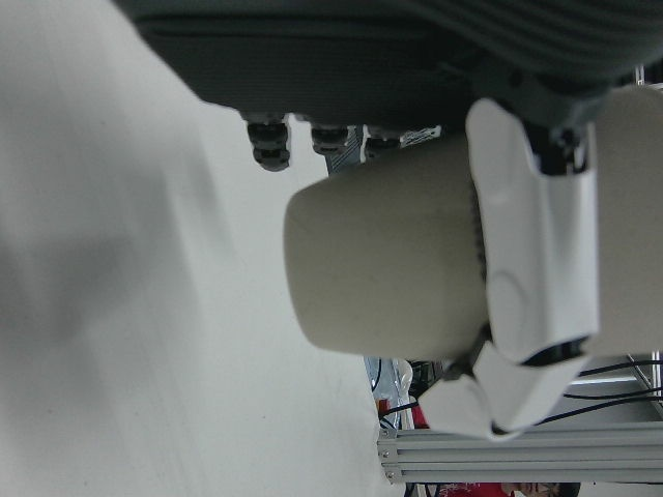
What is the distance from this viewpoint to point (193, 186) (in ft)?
0.966

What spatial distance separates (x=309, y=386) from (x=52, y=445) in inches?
10.73

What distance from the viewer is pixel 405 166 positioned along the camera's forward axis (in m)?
0.113

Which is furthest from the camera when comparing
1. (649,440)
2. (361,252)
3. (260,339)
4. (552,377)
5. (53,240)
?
(649,440)

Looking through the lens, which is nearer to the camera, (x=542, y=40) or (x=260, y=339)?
(x=542, y=40)

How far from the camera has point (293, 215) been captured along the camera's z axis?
0.123 meters

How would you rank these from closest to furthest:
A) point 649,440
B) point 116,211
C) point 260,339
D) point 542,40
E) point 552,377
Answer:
1. point 542,40
2. point 552,377
3. point 116,211
4. point 260,339
5. point 649,440

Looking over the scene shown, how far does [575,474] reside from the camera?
577 mm

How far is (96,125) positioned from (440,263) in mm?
189

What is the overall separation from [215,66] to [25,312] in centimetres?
14.3

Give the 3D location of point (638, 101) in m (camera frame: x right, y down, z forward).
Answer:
(0.060, -0.029, 0.094)

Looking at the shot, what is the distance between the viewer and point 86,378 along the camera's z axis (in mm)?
198

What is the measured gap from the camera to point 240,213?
1.150ft

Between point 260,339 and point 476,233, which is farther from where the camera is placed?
point 260,339

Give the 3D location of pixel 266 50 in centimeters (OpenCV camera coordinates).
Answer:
(-1.1, -3.2, 7.9)

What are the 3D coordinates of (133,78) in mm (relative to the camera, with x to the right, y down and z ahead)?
(-106, -89, 252)

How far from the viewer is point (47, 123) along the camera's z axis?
0.196 metres

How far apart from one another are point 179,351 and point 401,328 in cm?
18.3

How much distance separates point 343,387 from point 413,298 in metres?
0.447

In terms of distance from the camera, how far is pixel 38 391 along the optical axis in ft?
0.581

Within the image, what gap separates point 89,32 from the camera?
22.7 centimetres

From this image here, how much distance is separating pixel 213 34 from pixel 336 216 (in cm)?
5.1

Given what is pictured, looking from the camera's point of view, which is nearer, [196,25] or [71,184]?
[196,25]
